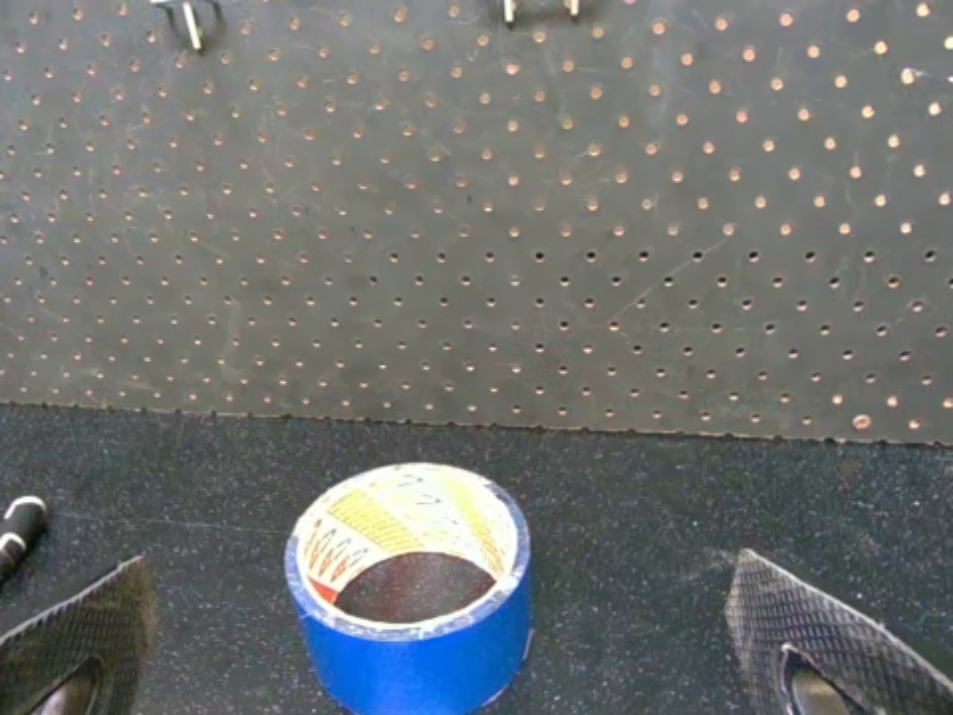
From the viewpoint of someone looking back toward the camera, is the pegboard at (668, 215) on their right or left? Answer: left
With pixel x increasing to the right, is the pegboard at (668, 215)'s x-coordinate minus the image centre's x negative or positive? Answer: positive
